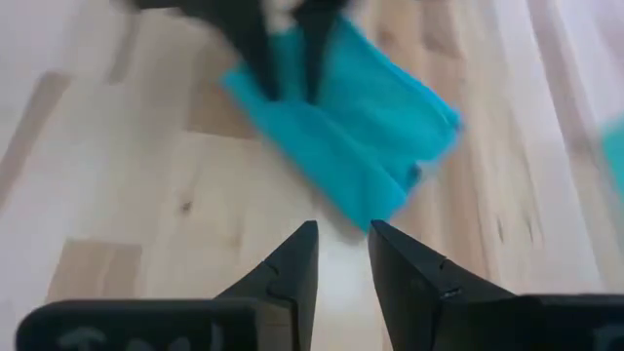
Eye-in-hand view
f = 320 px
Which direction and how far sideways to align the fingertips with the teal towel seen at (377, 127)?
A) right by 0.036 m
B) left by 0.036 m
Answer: A)
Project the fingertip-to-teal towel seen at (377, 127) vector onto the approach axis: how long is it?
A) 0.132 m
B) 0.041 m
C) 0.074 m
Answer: A)
